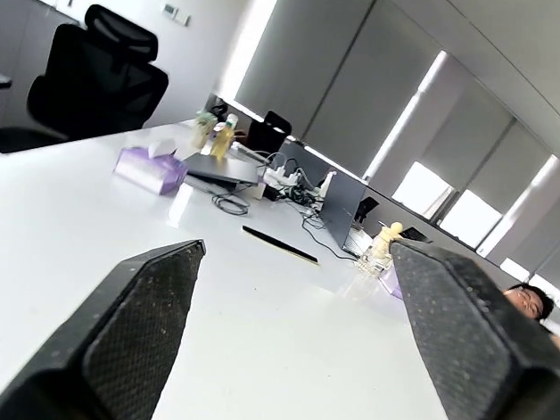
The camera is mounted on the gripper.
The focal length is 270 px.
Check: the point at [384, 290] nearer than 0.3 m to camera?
no

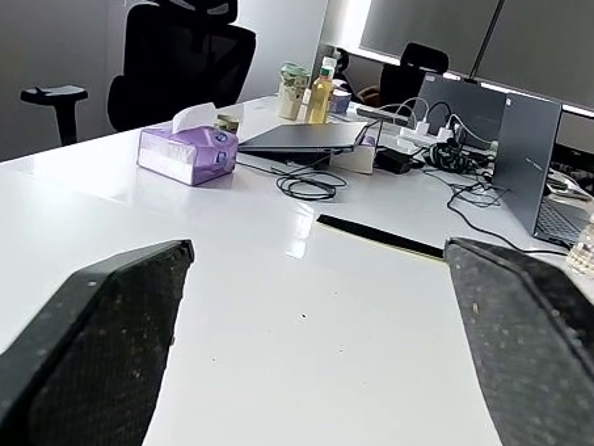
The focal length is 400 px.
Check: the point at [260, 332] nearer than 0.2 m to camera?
no

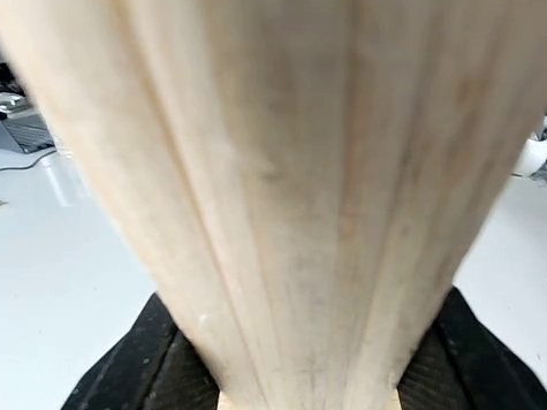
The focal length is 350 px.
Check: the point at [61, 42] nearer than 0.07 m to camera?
yes

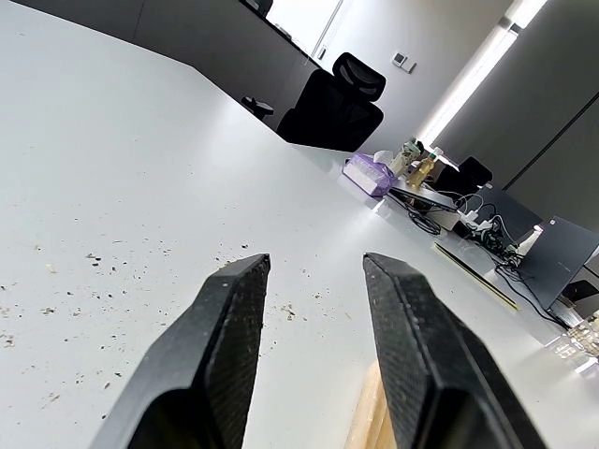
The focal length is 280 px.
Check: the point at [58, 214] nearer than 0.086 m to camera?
no

